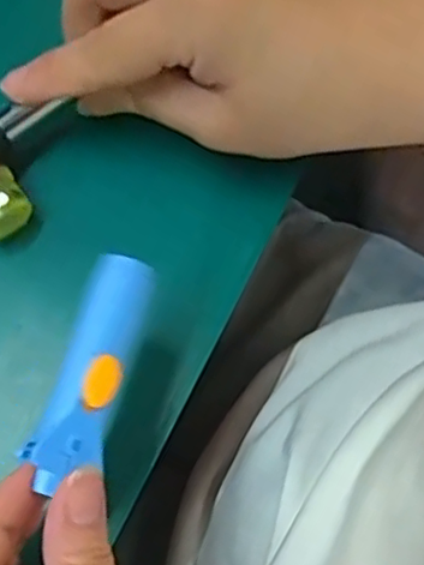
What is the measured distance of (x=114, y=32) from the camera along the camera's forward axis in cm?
26.8

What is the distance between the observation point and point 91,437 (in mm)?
219

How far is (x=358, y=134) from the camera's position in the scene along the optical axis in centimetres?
29.3

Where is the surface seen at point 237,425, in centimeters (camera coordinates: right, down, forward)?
(1.3, 7.4, 37.1)

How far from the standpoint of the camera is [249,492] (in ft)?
1.144

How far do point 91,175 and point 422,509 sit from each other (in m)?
0.180

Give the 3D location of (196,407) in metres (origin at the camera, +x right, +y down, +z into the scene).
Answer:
(-0.009, 0.072, 0.417)

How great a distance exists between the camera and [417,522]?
0.848 feet

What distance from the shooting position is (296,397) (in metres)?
0.368

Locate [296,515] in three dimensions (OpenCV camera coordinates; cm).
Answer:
(3.9, 10.6, 32.4)

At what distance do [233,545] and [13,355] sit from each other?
146mm

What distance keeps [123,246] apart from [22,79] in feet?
0.229

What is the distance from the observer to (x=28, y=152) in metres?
0.308

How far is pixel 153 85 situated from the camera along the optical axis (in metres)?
0.289

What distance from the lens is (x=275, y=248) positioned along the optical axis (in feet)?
1.511

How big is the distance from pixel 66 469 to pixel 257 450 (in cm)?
16.2
